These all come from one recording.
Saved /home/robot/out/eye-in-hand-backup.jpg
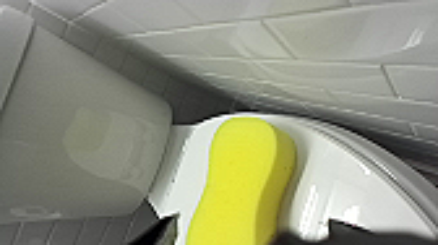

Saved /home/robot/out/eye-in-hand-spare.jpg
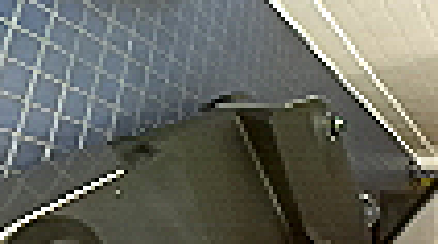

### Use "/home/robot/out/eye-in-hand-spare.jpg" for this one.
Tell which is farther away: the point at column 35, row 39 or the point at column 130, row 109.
the point at column 130, row 109

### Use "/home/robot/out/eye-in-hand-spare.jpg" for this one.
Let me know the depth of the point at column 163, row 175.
38.9 cm

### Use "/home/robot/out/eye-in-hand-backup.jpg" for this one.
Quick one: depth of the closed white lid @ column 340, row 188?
27.8 cm

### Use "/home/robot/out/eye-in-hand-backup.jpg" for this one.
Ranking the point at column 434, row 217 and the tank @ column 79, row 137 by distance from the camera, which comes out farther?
the tank @ column 79, row 137

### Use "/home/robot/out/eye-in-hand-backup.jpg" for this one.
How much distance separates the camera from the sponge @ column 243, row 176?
30.8 cm

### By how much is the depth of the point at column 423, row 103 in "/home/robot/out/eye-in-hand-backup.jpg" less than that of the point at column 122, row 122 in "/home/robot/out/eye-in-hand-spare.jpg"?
39.4 cm

